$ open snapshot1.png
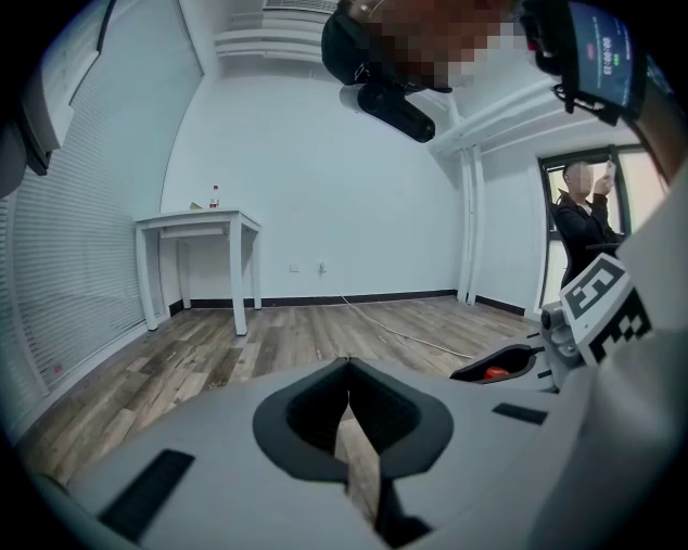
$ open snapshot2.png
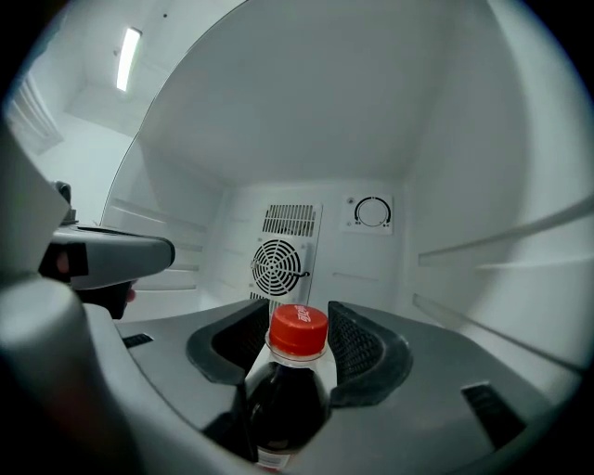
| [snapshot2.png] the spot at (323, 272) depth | 0.18 metres |
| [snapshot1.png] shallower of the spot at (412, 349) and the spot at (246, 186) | the spot at (412, 349) |
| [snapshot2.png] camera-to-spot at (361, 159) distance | 0.14 metres |
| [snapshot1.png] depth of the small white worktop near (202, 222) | 0.75 metres |
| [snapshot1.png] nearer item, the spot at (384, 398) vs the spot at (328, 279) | the spot at (384, 398) |
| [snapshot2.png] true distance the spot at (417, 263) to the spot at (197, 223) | 0.35 metres |
